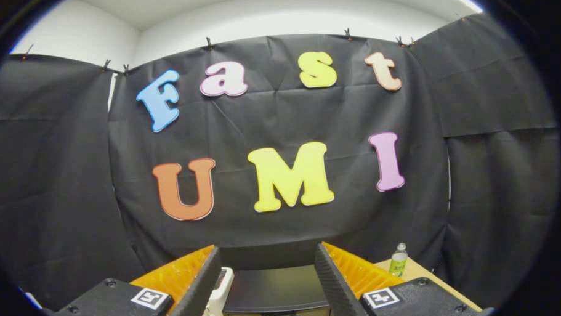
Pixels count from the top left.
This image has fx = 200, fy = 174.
Estimate the real-world distance between pixel (125, 67) and pixel (358, 235). -> 1.769 metres
Pixel (395, 102) is how far from the camera? -> 0.920 metres
How far is pixel (125, 67) from where the picture was taken? -> 0.845 metres
